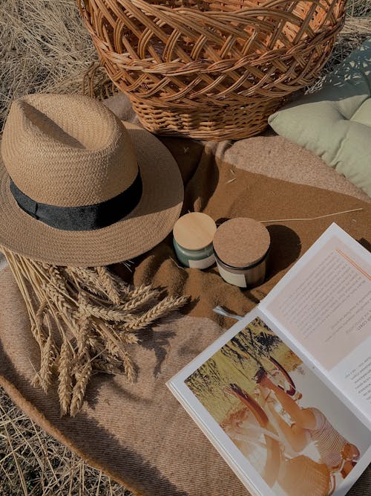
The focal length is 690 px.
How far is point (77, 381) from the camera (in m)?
0.907
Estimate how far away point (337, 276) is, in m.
0.913
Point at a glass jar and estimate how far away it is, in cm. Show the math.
Location: (194, 240)
Opposite edges: (193, 212), (197, 268)
Span in pixels = sqrt((197 - 193)**2 + (268 - 212)**2) = 56 px
True span ~ 8.0 cm
Depth = focal length * true span / span in pixels = 690 * 8.0 / 56 = 98.6 cm
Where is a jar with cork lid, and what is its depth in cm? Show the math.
Location: (242, 251)
Opposite edges: (239, 217), (245, 287)
Span in pixels = sqrt((245 - 239)**2 + (287 - 217)**2) = 70 px
True span ~ 9.6 cm
Depth = focal length * true span / span in pixels = 690 * 9.6 / 70 = 94.6 cm
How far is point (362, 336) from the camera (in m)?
0.877
